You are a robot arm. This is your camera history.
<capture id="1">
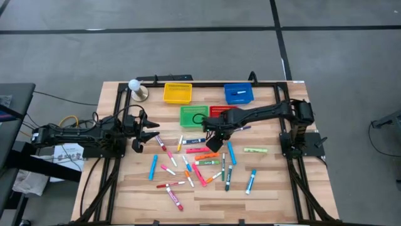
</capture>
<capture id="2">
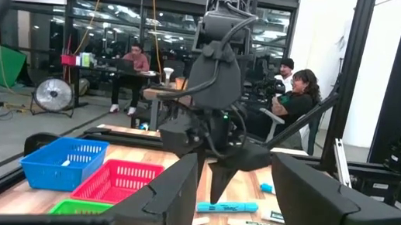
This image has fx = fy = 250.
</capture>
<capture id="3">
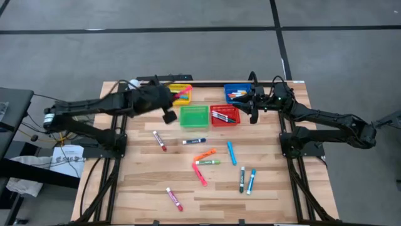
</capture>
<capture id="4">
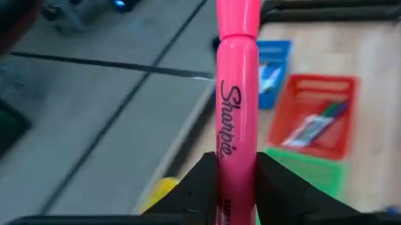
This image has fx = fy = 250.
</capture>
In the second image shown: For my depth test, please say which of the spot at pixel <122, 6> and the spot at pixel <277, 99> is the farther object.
the spot at pixel <122, 6>
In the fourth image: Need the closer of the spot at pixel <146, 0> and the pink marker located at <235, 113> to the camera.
the pink marker located at <235, 113>
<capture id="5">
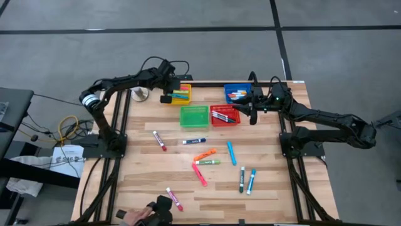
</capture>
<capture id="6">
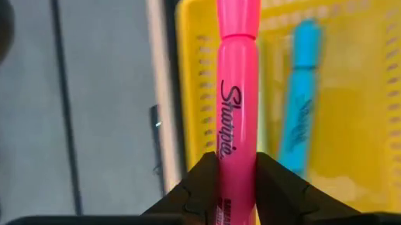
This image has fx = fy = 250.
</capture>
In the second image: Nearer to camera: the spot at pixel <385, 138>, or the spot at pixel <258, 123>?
the spot at pixel <258, 123>
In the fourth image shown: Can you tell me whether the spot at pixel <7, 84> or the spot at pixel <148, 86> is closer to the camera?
the spot at pixel <148, 86>
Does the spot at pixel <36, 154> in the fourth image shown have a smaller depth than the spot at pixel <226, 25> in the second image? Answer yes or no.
no
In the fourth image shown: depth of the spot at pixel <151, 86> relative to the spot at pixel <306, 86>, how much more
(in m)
1.75 m
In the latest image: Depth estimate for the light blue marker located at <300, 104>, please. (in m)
0.14 m
